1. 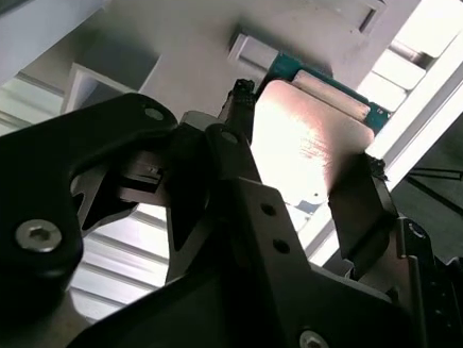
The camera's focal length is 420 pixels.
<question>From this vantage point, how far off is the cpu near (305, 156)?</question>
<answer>5.7 inches</answer>
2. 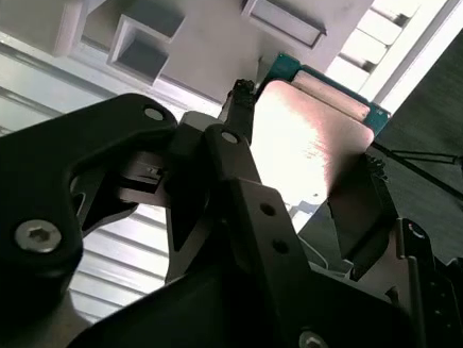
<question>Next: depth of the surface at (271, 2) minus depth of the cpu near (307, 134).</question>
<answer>5.5 inches</answer>
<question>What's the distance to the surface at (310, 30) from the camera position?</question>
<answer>11.1 inches</answer>
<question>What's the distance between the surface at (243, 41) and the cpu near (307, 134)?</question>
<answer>7.2 inches</answer>
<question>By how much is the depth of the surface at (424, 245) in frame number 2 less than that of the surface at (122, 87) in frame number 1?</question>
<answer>4.1 inches</answer>
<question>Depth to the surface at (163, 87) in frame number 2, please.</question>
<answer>13.4 inches</answer>
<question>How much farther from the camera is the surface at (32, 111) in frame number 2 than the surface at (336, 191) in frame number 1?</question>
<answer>8.5 inches</answer>
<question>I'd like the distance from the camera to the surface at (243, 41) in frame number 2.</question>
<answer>11.9 inches</answer>
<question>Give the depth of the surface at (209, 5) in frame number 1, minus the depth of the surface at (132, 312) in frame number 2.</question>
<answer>6.2 inches</answer>
